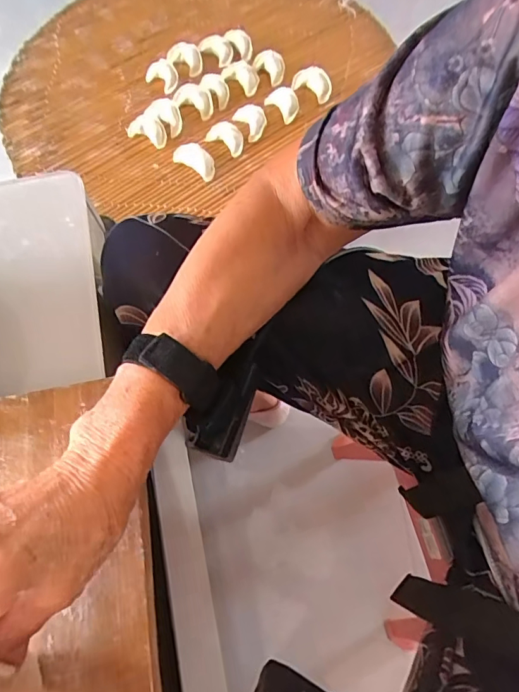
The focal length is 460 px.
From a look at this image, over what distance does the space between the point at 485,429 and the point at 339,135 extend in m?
0.190

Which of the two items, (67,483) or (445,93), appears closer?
(445,93)

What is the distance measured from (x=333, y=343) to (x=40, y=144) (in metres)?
0.586

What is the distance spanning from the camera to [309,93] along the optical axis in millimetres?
667

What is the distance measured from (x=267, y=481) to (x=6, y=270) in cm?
49.1

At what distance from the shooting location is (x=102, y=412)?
0.891 feet

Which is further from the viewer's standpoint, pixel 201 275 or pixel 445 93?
pixel 201 275

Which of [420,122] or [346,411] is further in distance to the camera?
[346,411]

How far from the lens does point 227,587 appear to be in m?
0.646

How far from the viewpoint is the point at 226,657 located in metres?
0.601

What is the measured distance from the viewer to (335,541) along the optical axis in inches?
27.29

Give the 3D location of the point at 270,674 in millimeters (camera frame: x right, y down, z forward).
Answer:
(7, 186, 260)

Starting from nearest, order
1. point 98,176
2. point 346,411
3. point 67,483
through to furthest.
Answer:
1. point 67,483
2. point 346,411
3. point 98,176

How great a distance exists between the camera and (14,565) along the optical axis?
0.204 meters

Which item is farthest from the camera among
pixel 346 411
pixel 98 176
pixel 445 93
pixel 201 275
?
pixel 98 176

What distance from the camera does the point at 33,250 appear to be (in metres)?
0.410

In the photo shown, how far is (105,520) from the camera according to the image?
0.788ft

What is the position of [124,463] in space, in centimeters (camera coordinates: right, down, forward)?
(-7.3, 6.4, 25.4)

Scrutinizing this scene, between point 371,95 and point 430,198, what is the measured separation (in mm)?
65

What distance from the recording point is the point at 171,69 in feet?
2.412

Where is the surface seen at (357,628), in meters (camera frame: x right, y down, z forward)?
(0.139, 0.398, 0.642)

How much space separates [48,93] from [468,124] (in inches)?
30.29

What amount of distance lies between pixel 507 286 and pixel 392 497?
1.846 feet
